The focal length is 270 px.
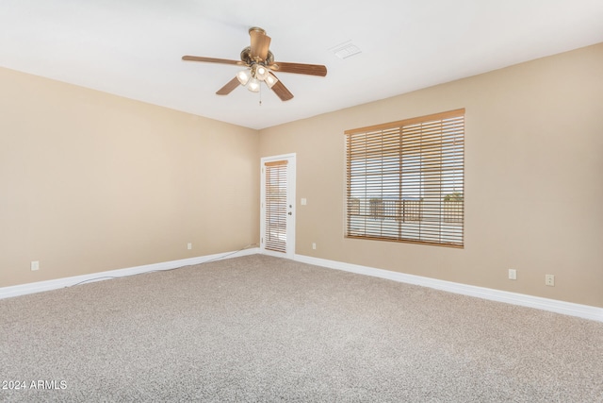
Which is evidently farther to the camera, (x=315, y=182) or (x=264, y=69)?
(x=315, y=182)

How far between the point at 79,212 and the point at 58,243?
0.44m

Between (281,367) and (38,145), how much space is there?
397 centimetres

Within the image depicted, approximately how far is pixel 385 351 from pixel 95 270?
3979 mm

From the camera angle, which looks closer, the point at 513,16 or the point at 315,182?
the point at 513,16

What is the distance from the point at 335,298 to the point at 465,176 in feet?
7.27

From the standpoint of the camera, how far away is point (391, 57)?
2939mm

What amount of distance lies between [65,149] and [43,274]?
1.62 meters

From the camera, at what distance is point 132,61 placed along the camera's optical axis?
3059 millimetres

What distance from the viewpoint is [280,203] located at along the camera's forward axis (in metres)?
5.68

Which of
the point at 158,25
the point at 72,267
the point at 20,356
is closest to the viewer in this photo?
the point at 20,356

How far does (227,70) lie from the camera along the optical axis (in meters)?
3.23

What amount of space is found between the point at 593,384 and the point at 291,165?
4619 mm

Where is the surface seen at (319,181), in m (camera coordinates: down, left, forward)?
(-0.36, -0.33, 4.99)

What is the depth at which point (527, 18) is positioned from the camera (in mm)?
2309

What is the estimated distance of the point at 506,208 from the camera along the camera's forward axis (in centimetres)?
318

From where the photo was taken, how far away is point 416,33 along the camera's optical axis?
2.52 meters

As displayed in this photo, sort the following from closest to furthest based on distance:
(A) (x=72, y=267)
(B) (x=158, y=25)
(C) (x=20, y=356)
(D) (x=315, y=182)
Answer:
(C) (x=20, y=356) → (B) (x=158, y=25) → (A) (x=72, y=267) → (D) (x=315, y=182)

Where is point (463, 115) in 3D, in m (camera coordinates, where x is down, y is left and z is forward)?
(-1.09, -2.06, 3.49)

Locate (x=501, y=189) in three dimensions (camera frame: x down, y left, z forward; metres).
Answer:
(-0.14, -2.34, 3.21)

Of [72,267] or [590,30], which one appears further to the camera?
[72,267]

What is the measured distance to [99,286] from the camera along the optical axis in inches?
142

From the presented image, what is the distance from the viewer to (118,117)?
4090mm
